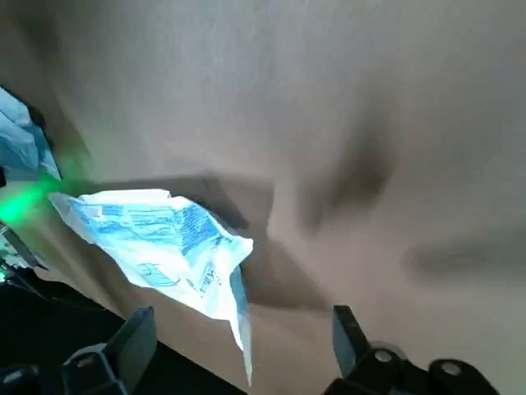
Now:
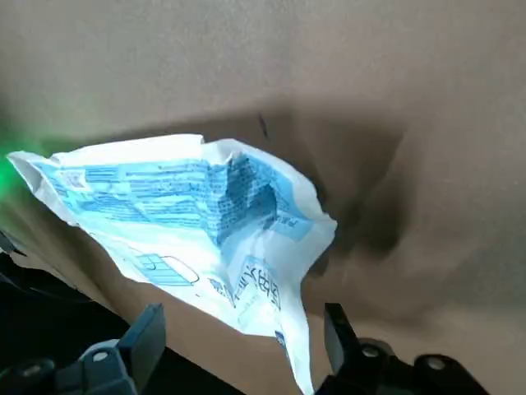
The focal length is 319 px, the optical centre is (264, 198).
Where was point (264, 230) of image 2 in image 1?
[216, 245]
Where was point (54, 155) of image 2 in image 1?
[81, 196]
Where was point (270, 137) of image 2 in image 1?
[209, 189]
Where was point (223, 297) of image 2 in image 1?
[195, 292]
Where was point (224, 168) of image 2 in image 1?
[181, 210]
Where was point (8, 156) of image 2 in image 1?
[47, 195]
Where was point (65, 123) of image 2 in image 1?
[87, 174]
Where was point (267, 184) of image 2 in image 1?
[208, 219]
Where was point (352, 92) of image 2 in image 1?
[242, 170]
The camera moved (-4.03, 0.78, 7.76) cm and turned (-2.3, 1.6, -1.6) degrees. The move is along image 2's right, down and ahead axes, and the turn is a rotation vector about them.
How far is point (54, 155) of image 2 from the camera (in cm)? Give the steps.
Match in image 1: (81, 196)
Lens distortion: small
Corrected for the turn = (81, 196) rotated by (2.3, -1.6, 1.6) degrees = (69, 178)
Parallax in y = 178 − 155 = 23 px
Pixels from centre = 178 − 198 = -20 px
Depth = (focal length × move down − pixels from centre × move ahead) / parallax = (319 × 0.78 − (-20) × 7.76) / 23 = (248.82 − (-155.2)) / 23 = 404.02 / 23 = 17.6 cm
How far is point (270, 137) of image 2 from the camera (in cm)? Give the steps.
Match in image 1: (209, 189)
Lens distortion: small
Corrected for the turn = (209, 189) rotated by (2.3, -1.6, 1.6) degrees = (200, 174)
Parallax in x = 200 − 270 = -70 px
Pixels from centre = 200 − 264 = -64 px
Depth = (focal length × move right − pixels from centre × move ahead) / parallax = (319 × (-4.03) − (-64) × 7.76) / (-70) = (-1285.57 − (-496.64)) / (-70) = -788.93 / (-70) = 11.3 cm
